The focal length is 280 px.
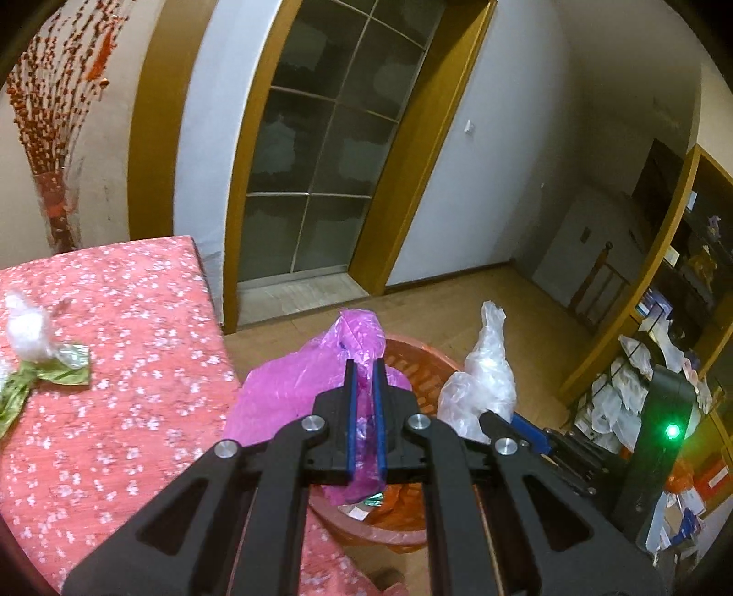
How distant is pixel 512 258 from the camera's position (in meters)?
3.426

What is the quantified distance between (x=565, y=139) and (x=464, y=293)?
2.425 m

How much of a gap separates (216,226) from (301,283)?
848 mm

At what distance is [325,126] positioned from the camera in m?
1.156

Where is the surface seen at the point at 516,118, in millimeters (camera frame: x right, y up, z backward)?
(1120, 1349, -1544)

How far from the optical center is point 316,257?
1.690 meters

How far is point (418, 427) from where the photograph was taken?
0.241 ft

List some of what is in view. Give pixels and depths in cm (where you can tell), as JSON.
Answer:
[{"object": "round orange plastic waste basket", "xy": [425, 366], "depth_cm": 40.0}, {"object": "crumpled magenta plastic bag", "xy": [292, 390]}, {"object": "crinkled clear plastic bag", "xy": [486, 376]}]

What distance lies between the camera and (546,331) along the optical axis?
7.743 feet

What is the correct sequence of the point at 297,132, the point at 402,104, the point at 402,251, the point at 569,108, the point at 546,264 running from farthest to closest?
the point at 546,264, the point at 569,108, the point at 402,251, the point at 402,104, the point at 297,132

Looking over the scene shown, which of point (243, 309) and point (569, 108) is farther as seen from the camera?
point (569, 108)

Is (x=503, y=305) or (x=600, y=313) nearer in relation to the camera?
(x=503, y=305)

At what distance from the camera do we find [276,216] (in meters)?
1.333

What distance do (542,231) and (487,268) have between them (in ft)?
4.680

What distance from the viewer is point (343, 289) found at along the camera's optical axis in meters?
1.783

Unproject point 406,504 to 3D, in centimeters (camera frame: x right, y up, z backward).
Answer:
(6.4, -31.7, -35.1)

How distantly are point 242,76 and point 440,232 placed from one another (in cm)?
158.6

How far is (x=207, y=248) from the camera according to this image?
35.24 inches
